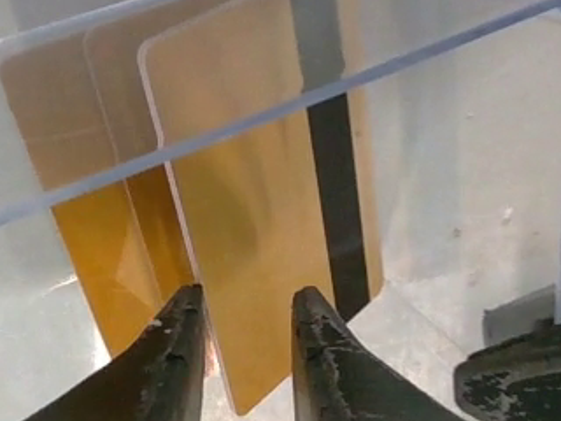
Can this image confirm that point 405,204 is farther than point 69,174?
Yes

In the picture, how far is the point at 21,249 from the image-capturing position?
0.174 m

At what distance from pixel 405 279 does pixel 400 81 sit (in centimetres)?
5.7

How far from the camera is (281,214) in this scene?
0.154 metres

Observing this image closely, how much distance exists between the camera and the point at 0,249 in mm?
172

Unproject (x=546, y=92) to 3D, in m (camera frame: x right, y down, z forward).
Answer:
(0.063, -0.028, 0.182)

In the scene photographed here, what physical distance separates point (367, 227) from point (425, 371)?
2.71 inches

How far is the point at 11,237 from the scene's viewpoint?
171mm

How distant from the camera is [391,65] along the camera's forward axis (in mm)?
160

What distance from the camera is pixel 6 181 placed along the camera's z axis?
16.4cm

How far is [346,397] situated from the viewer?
3.54 inches

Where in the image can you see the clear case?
(491, 139)

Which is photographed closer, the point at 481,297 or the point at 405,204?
the point at 405,204

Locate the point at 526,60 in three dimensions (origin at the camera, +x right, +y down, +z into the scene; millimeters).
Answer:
(57, -35, 176)

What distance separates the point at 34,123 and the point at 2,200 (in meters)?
0.024

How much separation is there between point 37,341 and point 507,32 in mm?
135

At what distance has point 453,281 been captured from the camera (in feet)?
0.680

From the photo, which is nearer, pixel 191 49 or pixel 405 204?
pixel 191 49
